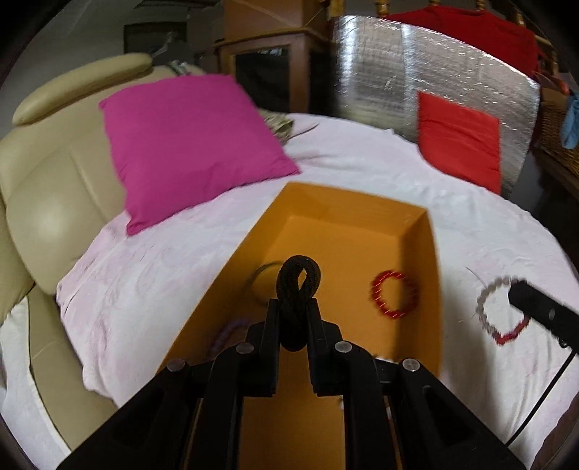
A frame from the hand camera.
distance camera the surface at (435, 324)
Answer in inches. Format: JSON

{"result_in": 6.0}

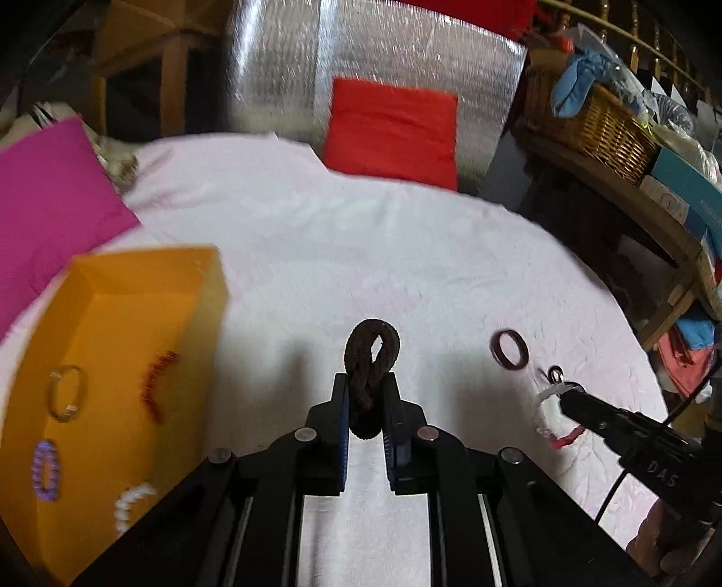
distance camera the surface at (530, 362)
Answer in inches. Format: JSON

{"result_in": 10.2}

